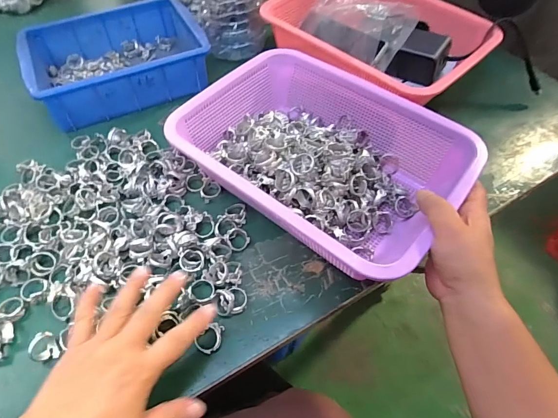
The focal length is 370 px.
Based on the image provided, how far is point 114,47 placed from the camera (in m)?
0.585

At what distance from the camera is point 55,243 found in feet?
1.267

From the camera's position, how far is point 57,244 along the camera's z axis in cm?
38.7

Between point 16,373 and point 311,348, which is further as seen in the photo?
point 311,348

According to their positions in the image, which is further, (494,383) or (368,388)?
(368,388)

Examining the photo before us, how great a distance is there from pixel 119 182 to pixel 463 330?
1.301 feet

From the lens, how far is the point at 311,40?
0.514 meters

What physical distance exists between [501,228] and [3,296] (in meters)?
1.421

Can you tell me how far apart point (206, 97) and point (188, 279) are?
8.44 inches

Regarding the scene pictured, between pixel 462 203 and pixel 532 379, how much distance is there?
152mm

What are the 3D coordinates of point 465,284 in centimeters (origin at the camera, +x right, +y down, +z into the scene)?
(15.1, 6.2, 30.6)

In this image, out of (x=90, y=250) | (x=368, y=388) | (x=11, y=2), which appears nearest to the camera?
(x=90, y=250)

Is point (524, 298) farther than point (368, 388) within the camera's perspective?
Yes

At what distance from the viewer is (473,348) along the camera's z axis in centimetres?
31.2

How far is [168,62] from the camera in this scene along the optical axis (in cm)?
49.5

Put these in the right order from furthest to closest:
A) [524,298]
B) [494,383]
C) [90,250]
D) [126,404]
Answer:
[524,298] → [90,250] → [494,383] → [126,404]

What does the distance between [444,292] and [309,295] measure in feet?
0.409

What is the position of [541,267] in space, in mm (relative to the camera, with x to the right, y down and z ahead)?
(848, 189, 1220)

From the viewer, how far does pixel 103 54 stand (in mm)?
582

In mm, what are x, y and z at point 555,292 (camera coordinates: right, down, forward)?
(853, 259, 1170)

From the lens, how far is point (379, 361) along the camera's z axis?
0.937 metres

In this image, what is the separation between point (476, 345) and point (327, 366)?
753 millimetres

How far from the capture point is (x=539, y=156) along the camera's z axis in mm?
470
